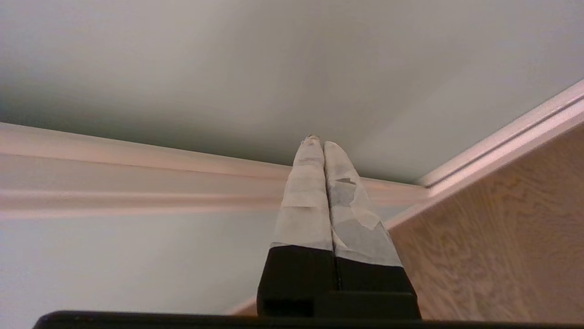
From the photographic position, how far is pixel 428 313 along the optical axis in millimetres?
659

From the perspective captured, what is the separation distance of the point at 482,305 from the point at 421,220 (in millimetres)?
204

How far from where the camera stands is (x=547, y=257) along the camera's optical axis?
0.564 meters

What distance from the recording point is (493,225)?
2.027 ft

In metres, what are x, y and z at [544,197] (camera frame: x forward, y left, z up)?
(0.578, -0.494, -0.061)

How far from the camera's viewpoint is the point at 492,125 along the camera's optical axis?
521 mm

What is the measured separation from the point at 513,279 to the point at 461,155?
0.272 metres

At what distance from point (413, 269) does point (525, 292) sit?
8.29 inches

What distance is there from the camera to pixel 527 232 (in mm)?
585

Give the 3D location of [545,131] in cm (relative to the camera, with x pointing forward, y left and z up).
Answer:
(53.1, -45.6, 6.3)

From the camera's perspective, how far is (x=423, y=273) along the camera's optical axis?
26.85 inches

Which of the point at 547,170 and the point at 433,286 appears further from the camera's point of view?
the point at 433,286

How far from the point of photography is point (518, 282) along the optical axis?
0.582 meters

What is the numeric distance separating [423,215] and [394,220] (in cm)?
7.3

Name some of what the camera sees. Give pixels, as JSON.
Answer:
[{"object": "door", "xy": [274, 69]}]

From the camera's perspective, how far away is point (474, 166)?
1.915 ft

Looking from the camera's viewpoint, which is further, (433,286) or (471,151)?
(433,286)
